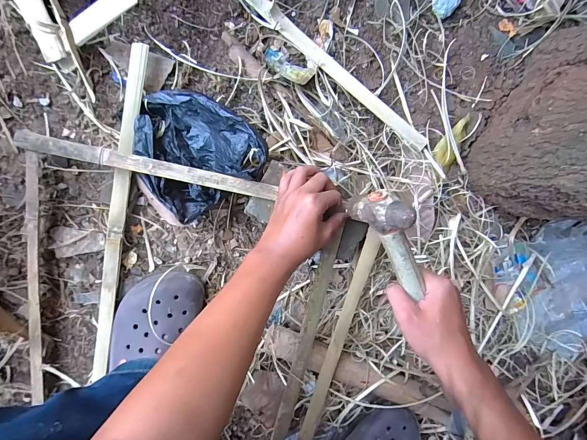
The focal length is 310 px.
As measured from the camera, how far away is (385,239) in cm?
31.4

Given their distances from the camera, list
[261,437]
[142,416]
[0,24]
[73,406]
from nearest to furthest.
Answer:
[142,416] < [73,406] < [0,24] < [261,437]

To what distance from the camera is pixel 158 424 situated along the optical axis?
24.4 cm

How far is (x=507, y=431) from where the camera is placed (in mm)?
274

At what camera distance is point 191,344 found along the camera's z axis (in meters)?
0.284

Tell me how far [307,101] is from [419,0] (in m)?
0.244

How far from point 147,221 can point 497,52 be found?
2.024 feet

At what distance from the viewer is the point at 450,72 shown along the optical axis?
49.1 centimetres

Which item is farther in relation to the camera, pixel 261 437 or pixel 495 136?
pixel 261 437

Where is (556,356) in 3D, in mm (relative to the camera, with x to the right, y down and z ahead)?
(505, 260, 585)

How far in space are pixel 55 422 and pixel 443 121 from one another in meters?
0.608

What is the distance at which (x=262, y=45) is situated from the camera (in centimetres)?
47.4

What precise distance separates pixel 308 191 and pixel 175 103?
0.771ft

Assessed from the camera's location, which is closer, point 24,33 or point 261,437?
point 24,33

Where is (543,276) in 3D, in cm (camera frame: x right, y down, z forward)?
(45.1, 10.1, 54.4)

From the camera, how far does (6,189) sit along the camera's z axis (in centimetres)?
47.1

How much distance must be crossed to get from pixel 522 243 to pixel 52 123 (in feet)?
2.544

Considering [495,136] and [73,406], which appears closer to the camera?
[73,406]

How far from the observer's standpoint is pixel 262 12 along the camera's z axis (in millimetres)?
472

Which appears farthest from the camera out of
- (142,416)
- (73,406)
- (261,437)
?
(261,437)

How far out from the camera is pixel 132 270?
1.648ft

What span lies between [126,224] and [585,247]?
0.744 meters

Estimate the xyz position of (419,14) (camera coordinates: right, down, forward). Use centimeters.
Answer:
(20.4, -33.2, 48.2)
